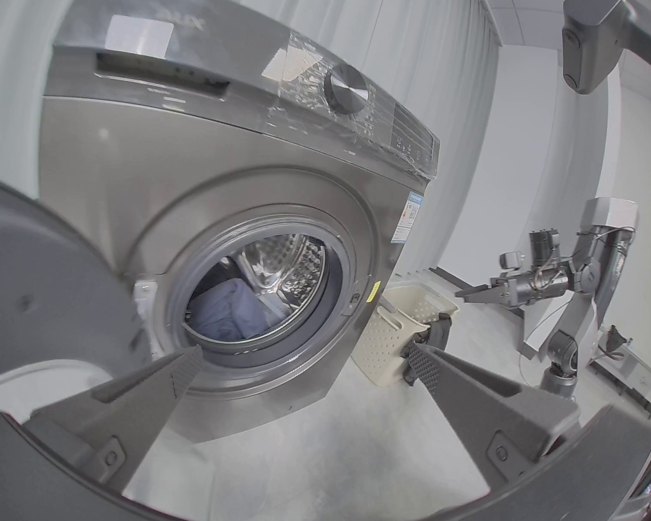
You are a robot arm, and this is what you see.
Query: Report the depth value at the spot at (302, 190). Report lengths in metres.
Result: 0.273 metres
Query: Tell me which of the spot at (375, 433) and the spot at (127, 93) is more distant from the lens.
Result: The spot at (375, 433)
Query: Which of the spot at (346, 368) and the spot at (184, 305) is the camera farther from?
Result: The spot at (346, 368)
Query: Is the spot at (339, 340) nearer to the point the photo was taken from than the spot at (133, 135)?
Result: No
